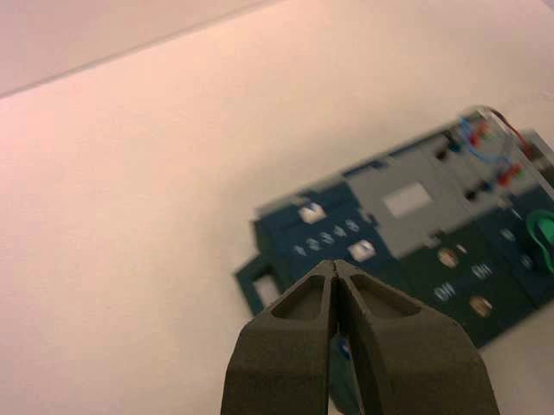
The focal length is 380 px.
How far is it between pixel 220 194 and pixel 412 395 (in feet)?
1.428

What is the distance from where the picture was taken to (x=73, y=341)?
419 millimetres

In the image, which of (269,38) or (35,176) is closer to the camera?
(35,176)

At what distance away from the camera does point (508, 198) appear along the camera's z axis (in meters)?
0.389

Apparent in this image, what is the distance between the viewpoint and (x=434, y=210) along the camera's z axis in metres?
0.383

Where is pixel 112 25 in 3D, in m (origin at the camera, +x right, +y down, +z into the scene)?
(-0.230, -0.257, 0.546)

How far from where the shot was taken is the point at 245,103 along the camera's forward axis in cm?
54.9

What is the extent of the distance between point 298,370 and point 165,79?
56.8cm

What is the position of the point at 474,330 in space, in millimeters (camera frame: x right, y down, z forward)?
(185, 116, 334)

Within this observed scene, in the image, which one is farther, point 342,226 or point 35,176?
point 35,176

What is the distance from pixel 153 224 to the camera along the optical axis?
47.3cm

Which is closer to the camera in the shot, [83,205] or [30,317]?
[30,317]

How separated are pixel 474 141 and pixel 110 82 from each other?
0.504 m

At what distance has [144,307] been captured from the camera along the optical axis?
1.419 ft

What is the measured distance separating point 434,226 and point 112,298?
0.363 m

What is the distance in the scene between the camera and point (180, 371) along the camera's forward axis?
1.327ft

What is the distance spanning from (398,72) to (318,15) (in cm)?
16.9

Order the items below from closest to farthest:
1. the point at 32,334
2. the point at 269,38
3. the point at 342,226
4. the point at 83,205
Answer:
the point at 342,226 → the point at 32,334 → the point at 83,205 → the point at 269,38

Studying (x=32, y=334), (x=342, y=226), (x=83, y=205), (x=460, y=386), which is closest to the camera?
(x=460, y=386)

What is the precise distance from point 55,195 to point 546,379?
0.621m

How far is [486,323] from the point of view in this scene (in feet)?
1.102

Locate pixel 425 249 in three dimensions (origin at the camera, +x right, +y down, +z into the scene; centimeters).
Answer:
(15.0, 4.2, 36.6)

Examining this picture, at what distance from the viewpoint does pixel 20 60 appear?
0.526m
